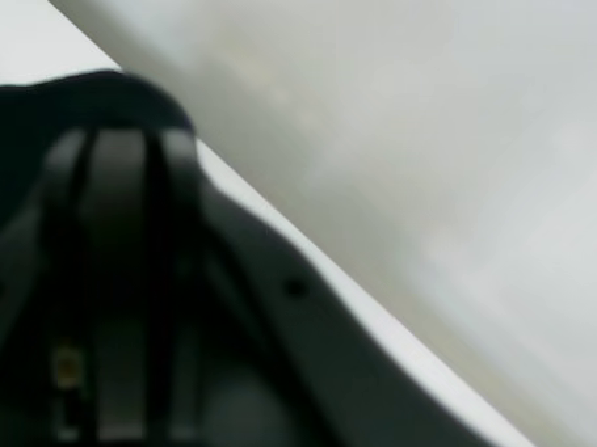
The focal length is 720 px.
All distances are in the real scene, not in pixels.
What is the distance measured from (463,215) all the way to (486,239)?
1.11 inches

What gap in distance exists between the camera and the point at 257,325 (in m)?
0.08

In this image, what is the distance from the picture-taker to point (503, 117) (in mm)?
581

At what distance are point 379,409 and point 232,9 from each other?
1.913 ft

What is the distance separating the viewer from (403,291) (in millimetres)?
719

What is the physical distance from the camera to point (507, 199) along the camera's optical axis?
62.6 cm

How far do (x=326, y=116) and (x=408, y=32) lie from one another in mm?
109

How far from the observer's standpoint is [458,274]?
0.70 metres

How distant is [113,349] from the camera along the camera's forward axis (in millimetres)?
97

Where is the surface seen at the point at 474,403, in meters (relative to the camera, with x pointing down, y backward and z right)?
(0.154, -0.664, 0.144)

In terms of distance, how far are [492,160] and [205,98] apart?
26.0 cm

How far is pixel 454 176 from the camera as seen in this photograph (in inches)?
24.92

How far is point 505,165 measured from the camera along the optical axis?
60.8cm

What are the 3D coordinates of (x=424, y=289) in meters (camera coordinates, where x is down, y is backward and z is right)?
(0.061, -0.713, 0.111)

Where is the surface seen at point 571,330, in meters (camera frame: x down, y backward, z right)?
(0.093, -0.687, 0.228)

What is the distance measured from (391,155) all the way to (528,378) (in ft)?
0.86

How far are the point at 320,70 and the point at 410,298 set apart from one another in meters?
0.24

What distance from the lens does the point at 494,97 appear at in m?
0.57
